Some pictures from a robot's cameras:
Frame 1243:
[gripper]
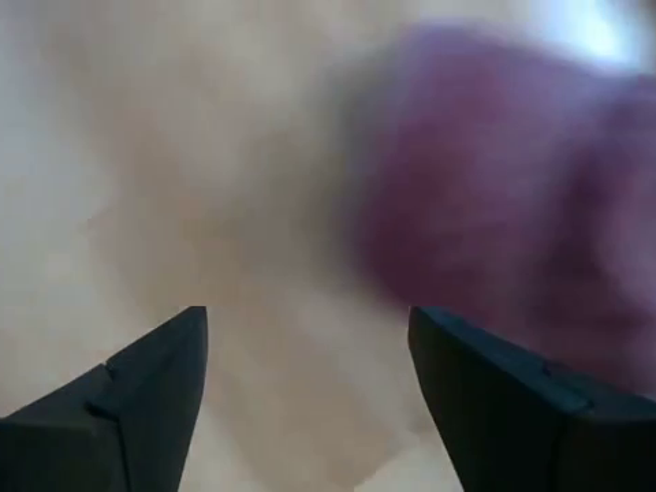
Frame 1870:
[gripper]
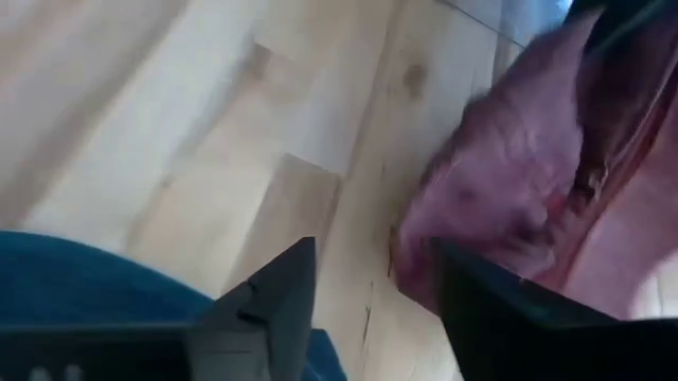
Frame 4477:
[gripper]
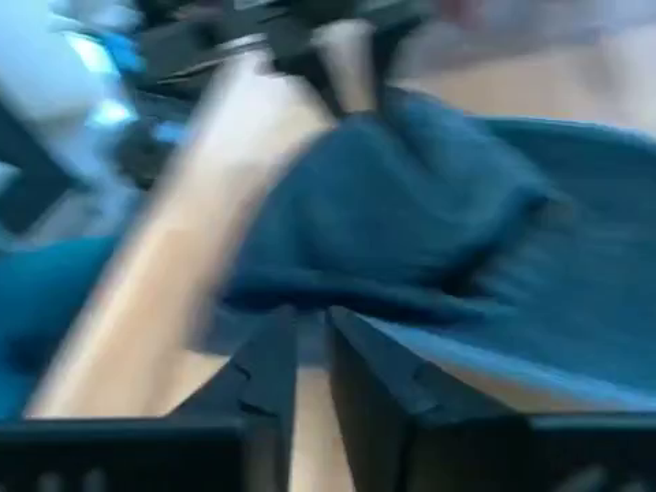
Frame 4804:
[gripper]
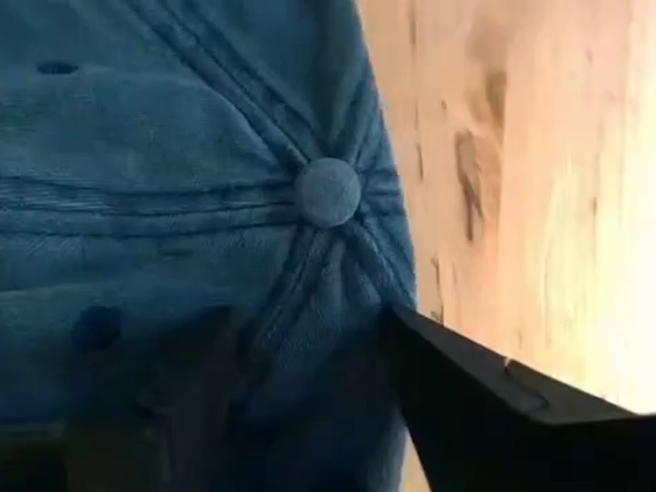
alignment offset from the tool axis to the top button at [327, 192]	0.3 cm to the right, then 3.1 cm up
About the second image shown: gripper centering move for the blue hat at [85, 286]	11.4 cm to the left, then 2.8 cm down
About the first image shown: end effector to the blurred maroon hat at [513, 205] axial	6.7 cm
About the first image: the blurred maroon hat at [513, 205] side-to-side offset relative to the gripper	8.1 cm to the right
